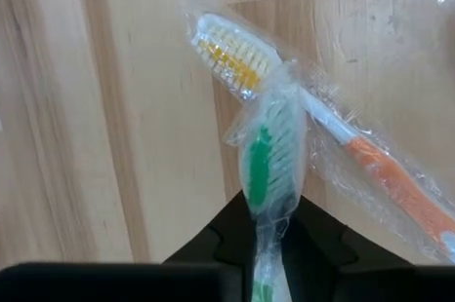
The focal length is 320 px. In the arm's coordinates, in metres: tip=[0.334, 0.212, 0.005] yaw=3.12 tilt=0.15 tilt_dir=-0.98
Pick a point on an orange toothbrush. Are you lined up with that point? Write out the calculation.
Orange toothbrush: at (353, 144)
Where the gripper would land: (267, 184)
Error right in the image: about 0.031 m
Error up in the image: about 0.017 m
Image right, in the arm's axes = (cos(yaw), sin(yaw)) = (cos(3.12), sin(3.12)) = (-1.000, 0.022)
Image up, in the arm's axes = (-sin(yaw), cos(yaw)) = (-0.022, -1.000)
Move = error right * image right + error up * image up = 0.031 * (-1.000, 0.022) + 0.017 * (-0.022, -1.000) = (-0.031, -0.016) m
Target = tip + move = (0.334, 0.212) + (-0.031, -0.016) = (0.303, 0.196) m
Distance to move = sqrt((-0.031)^2 + (-0.016)^2) = 0.035 m
Lined up (within 0.02 m)? 0.035 >= 0.02, so no
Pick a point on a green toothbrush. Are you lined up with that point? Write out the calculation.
Green toothbrush: at (261, 168)
Where the gripper would land: (267, 184)
Error right in the image: about -0.002 m
Error up in the image: about 0.017 m
Image right, in the arm's axes = (cos(yaw), sin(yaw)) = (cos(3.12), sin(3.12)) = (-1.000, 0.022)
Image up, in the arm's axes = (-sin(yaw), cos(yaw)) = (-0.022, -1.000)
Move = error right * image right + error up * image up = -0.002 * (-1.000, 0.022) + 0.017 * (-0.022, -1.000) = (0.002, -0.017) m
Target = tip + move = (0.334, 0.212) + (0.002, -0.017) = (0.336, 0.195) m
Distance to move = sqrt(0.002^2 + (-0.017)^2) = 0.017 m
Lined up (within 0.02 m)? 0.017 < 0.02, so yes
